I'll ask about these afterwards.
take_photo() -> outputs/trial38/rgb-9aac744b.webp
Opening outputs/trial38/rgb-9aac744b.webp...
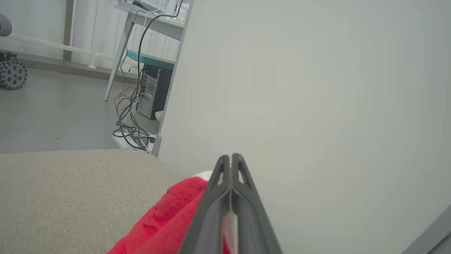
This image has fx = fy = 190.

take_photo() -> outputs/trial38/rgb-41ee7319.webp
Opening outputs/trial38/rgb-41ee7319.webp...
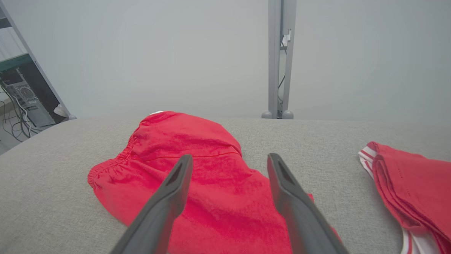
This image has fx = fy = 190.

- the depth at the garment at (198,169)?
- The camera depth at the garment at (198,169) is 251mm.
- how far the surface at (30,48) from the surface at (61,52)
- Straight-line distance, the surface at (30,48) to the surface at (61,52): 159mm.
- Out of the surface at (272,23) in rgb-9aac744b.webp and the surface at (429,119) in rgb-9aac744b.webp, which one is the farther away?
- Measured from the camera, the farther of the surface at (272,23) in rgb-9aac744b.webp and the surface at (429,119) in rgb-9aac744b.webp is the surface at (272,23) in rgb-9aac744b.webp.
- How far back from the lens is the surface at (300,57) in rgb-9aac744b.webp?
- The estimated depth of the surface at (300,57) in rgb-9aac744b.webp from the camera is 505mm.
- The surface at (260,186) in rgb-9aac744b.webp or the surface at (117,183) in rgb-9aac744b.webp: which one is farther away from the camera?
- Of the pair the surface at (260,186) in rgb-9aac744b.webp and the surface at (117,183) in rgb-9aac744b.webp, the one farther out is the surface at (260,186) in rgb-9aac744b.webp.
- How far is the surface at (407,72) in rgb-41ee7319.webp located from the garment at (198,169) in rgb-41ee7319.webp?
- The surface at (407,72) in rgb-41ee7319.webp and the garment at (198,169) in rgb-41ee7319.webp sit about 650mm from each other.
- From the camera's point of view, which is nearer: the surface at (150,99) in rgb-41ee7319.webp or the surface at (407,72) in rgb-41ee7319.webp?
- Looking at the surface at (150,99) in rgb-41ee7319.webp and the surface at (407,72) in rgb-41ee7319.webp, the camera sits closer to the surface at (407,72) in rgb-41ee7319.webp.
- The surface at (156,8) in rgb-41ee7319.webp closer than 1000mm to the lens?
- Yes
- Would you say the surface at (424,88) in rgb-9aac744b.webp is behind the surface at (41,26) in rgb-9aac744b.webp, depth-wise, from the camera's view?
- No
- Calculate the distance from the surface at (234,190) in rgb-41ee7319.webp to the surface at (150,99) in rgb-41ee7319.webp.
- The distance from the surface at (234,190) in rgb-41ee7319.webp to the surface at (150,99) in rgb-41ee7319.webp is 666mm.
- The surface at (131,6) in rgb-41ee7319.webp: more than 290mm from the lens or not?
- Yes
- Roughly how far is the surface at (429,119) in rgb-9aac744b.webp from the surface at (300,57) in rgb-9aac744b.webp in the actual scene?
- The Euclidean distance from the surface at (429,119) in rgb-9aac744b.webp to the surface at (300,57) in rgb-9aac744b.webp measures 304mm.
